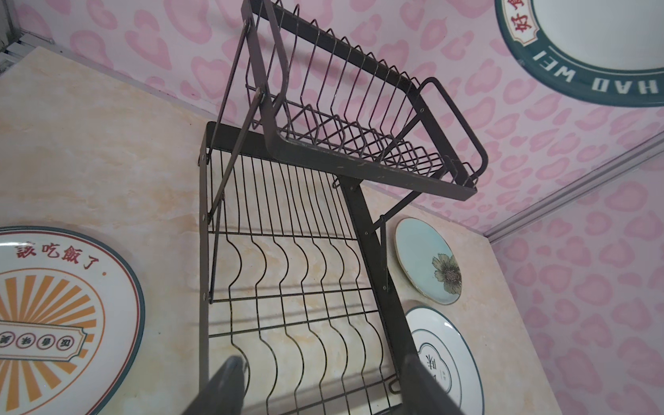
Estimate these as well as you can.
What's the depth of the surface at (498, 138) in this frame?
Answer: 0.633 m
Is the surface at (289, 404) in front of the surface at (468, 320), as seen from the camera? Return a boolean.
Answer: true
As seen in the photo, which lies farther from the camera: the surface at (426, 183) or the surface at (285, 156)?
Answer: the surface at (426, 183)
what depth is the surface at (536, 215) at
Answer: 0.807 m
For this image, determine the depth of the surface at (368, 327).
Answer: 0.437 m
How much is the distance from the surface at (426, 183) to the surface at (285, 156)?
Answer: 0.158 m
